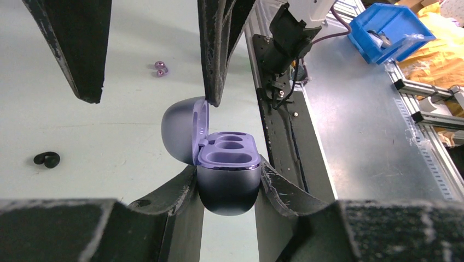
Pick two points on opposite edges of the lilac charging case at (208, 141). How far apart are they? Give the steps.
Actual size ~ 5.6 cm
Edge pixels: (181, 101), (252, 206)
Size in the image = sqrt((252 - 181)**2 + (206 - 101)**2) = 127 px
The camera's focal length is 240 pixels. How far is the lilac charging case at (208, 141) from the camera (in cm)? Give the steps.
Distance from the camera = focal length * actual size / size in the image = 240 * 5.6 / 127 = 10.6 cm
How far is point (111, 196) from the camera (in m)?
0.31
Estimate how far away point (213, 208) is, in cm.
9.8
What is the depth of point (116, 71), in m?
0.41
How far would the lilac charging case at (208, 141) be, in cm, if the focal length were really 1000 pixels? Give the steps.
Distance from the camera = focal length * actual size / size in the image = 1000 * 5.6 / 127 = 44.1 cm
